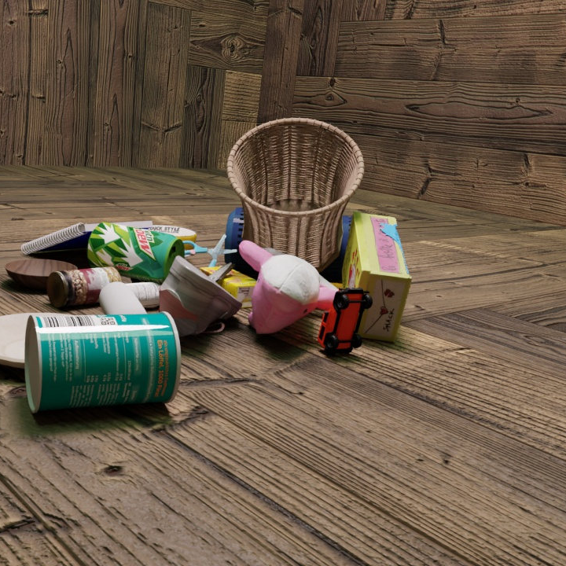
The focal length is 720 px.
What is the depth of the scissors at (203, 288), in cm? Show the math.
Opposite edges: (170, 267), (235, 312)
Physical span across the line of sight ≈ 12.8 cm
Span in pixels = √((235 - 170)² + (312 - 267)²) = 79 px
Depth = focal length × physical span / span in pixels = 720 × 12.8 / 79 = 116.7 cm
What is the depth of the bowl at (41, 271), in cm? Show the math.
Opposite edges: (6, 263), (75, 269)
Physical span across the line of sight ≈ 11.6 cm
Span in pixels = √((75 - 6)² + (269 - 263)²) = 69 px
Depth = focal length × physical span / span in pixels = 720 × 11.6 / 69 = 121.0 cm
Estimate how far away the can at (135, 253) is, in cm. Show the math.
Opposite edges: (90, 233), (183, 255)
Physical span across the line of sight ≈ 15.6 cm
Span in pixels = √((183 - 90)² + (255 - 233)²) = 96 px
Depth = focal length × physical span / span in pixels = 720 × 15.6 / 96 = 117.0 cm
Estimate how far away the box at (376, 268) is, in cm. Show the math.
Opposite edges: (387, 216), (365, 338)
Physical span across the line of sight ≈ 19.7 cm
Span in pixels = √((387 - 365)² + (338 - 216)²) = 124 px
Depth = focal length × physical span / span in pixels = 720 × 19.7 / 124 = 114.4 cm
